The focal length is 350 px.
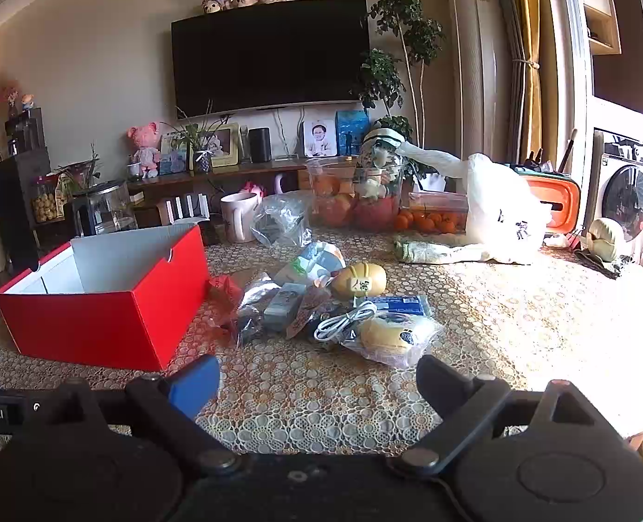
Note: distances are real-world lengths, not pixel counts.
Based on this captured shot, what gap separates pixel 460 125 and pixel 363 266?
1.648m

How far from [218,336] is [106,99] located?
2.364m

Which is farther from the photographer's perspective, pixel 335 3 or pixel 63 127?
pixel 63 127

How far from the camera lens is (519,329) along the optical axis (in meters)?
0.385

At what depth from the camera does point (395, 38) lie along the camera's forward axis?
5.454 feet

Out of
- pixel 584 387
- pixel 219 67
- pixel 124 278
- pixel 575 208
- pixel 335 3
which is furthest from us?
pixel 219 67

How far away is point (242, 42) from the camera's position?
5.686ft

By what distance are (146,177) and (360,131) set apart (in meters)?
1.406

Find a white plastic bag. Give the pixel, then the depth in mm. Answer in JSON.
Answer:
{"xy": [499, 212], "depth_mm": 565}

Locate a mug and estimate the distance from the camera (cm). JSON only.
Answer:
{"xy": [239, 216], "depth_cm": 68.3}

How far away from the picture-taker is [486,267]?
553 millimetres

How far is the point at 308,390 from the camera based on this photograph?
0.324 m

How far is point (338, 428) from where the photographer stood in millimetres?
279

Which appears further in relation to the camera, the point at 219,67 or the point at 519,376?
the point at 219,67

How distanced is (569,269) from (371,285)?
0.401m

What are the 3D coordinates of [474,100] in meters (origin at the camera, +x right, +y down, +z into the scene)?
(0.809, -0.862, 1.569)

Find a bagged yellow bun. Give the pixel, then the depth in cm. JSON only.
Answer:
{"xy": [392, 337], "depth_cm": 33.0}

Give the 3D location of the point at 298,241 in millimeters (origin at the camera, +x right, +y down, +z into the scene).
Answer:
(-45, -38, 691)

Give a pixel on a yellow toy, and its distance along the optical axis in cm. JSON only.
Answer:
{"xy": [364, 279], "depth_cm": 45.8}

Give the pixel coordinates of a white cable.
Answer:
(341, 321)

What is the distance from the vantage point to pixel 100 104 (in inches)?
74.62

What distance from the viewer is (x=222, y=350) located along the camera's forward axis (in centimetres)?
39.1
